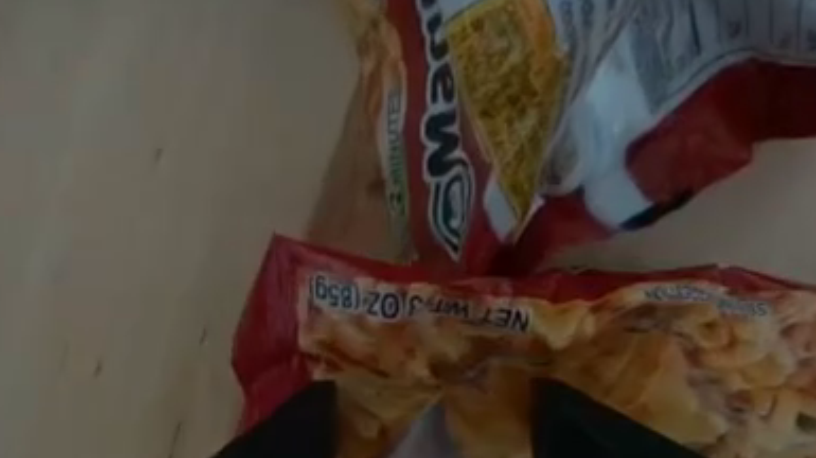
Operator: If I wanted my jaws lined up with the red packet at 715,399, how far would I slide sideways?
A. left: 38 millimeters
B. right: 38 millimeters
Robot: B.
